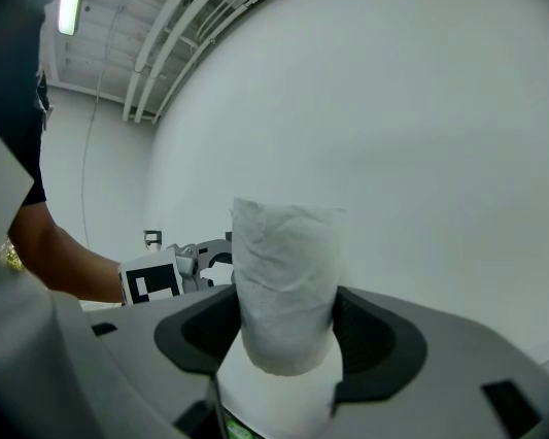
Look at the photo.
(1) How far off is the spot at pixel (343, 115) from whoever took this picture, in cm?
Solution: That's 24.8 cm.
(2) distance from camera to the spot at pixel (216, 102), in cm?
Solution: Close to 58.9 cm.
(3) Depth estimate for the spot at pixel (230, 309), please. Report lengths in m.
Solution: 0.094 m from the camera.
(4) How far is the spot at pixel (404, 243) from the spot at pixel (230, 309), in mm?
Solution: About 240 mm.
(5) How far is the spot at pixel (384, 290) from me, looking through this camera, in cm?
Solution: The depth is 19.9 cm.
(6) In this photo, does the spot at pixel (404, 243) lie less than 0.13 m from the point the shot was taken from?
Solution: No
